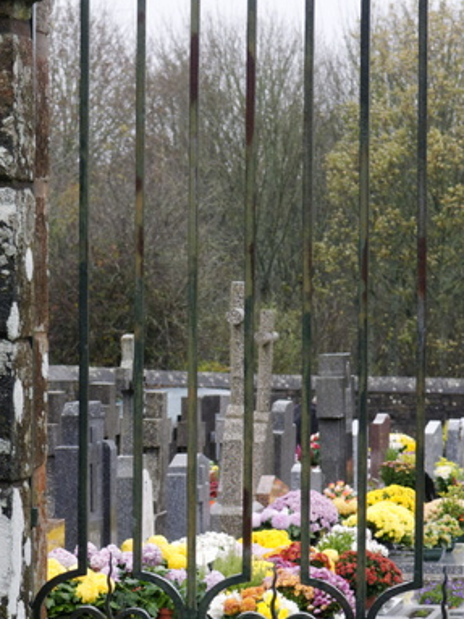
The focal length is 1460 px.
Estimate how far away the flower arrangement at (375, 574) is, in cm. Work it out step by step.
Endpoints: (341, 554), (399, 583)
Actual span ~ 35.1 cm
Apparent span = sqrt((399 - 341)**2 + (583 - 554)**2) = 65 px
Depth = focal length * actual span / apparent span = 1460 * 35.1 / 65 = 788.4 cm
